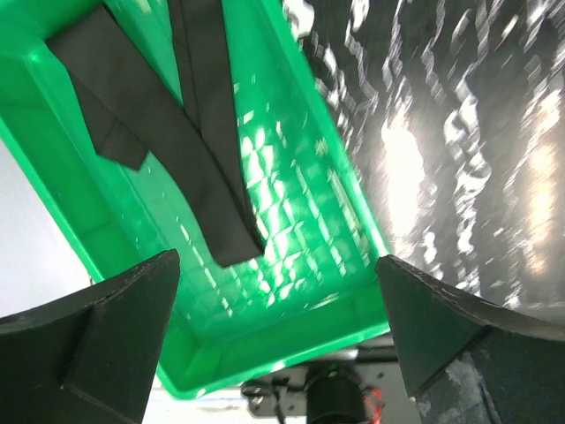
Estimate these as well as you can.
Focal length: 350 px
Along the viewing direction, how far away is the surface at x=373, y=69? No need to be exact. Answer: 0.30 m
Work out how far the surface at x=443, y=374 is from the camera's viewpoint. No need to be exact. Answer: 0.09 m
How much distance lies between the surface at x=413, y=56 and the surface at x=373, y=69, point to point? No need to be exact. Answer: 0.03 m
camera to the surface at x=468, y=374 distance pls
No need to be exact. Answer: 0.08 m
Along the viewing direction, how far away is the surface at x=217, y=173? No need to be exact. Answer: 0.33 m
Checking: how far is the surface at x=456, y=79 from my camera right now? No need to be exact. Answer: 0.29 m
Find the distance between the surface at x=413, y=56 and the camera. No need to be exact. Answer: 0.29 m
i need the depth for the surface at x=422, y=394
No need to be exact. Answer: 0.10 m
